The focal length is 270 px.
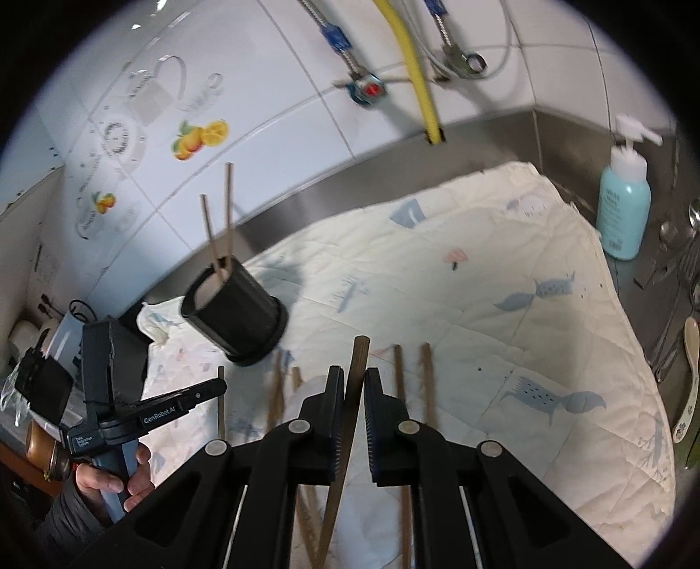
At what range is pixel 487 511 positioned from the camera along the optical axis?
0.045 m

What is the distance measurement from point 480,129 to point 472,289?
0.247m

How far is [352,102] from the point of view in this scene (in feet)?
0.945

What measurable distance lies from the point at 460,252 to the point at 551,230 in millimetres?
117

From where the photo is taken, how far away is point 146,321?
1.508 ft

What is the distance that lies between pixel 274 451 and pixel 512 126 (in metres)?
0.460

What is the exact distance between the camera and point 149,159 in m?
0.292

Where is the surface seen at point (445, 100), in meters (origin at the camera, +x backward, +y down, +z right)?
(-0.283, -0.286, 0.133)

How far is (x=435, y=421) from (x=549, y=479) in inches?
4.26

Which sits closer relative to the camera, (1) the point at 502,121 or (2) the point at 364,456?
(2) the point at 364,456

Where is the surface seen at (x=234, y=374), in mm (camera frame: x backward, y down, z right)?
(-335, 99, -161)

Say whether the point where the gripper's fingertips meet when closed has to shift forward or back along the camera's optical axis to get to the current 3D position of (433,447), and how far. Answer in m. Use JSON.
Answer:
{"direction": "back", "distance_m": 0.061}

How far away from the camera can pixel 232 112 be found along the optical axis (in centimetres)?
27.5

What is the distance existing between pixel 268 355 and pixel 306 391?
8.7cm

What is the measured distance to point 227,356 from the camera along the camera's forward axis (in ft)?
1.123

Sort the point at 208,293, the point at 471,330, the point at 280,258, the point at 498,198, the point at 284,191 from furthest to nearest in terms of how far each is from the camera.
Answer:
the point at 280,258 > the point at 284,191 > the point at 208,293 > the point at 498,198 > the point at 471,330

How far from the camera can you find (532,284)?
22.2 centimetres

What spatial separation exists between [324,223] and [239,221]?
0.140 m

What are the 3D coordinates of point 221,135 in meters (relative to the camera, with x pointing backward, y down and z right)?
(-0.297, -0.239, -0.186)

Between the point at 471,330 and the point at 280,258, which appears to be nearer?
the point at 471,330

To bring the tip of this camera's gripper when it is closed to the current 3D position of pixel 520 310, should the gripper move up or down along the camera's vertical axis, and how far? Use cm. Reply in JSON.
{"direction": "up", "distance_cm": 2.9}

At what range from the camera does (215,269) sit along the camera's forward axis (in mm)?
333

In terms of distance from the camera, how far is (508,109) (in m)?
0.277

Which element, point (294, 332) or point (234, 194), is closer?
point (294, 332)

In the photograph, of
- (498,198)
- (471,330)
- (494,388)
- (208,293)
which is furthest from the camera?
(208,293)

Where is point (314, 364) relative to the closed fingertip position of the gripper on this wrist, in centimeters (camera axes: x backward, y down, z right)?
(-16.0, 3.2, -4.1)

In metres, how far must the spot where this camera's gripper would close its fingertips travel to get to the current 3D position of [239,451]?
0.072
